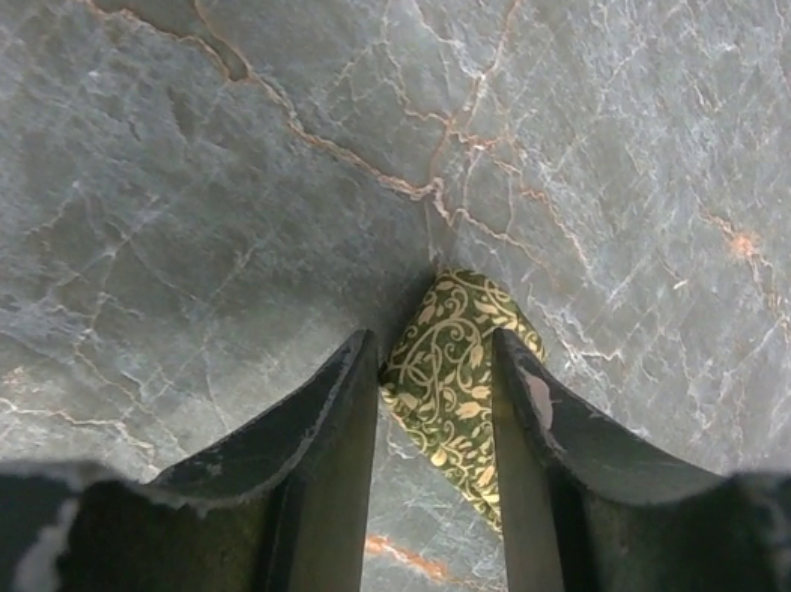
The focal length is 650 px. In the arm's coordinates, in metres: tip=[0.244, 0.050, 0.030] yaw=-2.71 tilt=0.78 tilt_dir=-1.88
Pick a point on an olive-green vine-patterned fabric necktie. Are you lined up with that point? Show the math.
Olive-green vine-patterned fabric necktie: at (436, 374)
Where the gripper would land, going straight down: (381, 307)
Error right in the picture ≈ 0.003 m
Error up in the picture ≈ -0.010 m
Picture right, in the arm's axes = (cos(yaw), sin(yaw)) = (cos(-2.71), sin(-2.71)) = (-0.908, -0.418)
Picture up, in the arm's axes = (-sin(yaw), cos(yaw)) = (0.418, -0.908)
Move = error right × picture right + error up × picture up = 0.003 × (-0.908, -0.418) + (-0.010) × (0.418, -0.908) = (-0.007, 0.008) m
Goal = tip + move = (0.244, 0.050) + (-0.007, 0.008) = (0.237, 0.058) m
Distance to move = √((-0.007)² + 0.008²) = 0.011 m
Lined up (within 0.02 m)? 0.011 < 0.02, so yes
